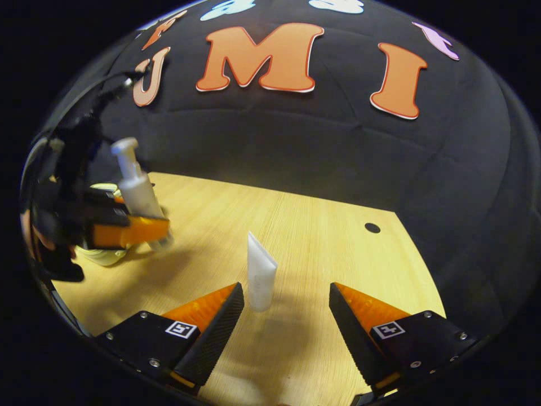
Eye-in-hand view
the surface at (x=316, y=308) depth - 0.251 m
farther target (the surface at (x=293, y=131), the surface at (x=187, y=259)) - the surface at (x=293, y=131)
camera-to-surface at (x=402, y=299) distance - 0.244 m
the surface at (x=303, y=186) camera depth - 0.598 m
the surface at (x=179, y=256) camera depth - 0.342 m
the surface at (x=397, y=267) distance from lens - 0.327 m
the surface at (x=187, y=259) → the surface at (x=397, y=267) length - 0.482 m
the surface at (x=303, y=186) to the surface at (x=293, y=131) dist - 0.215 m
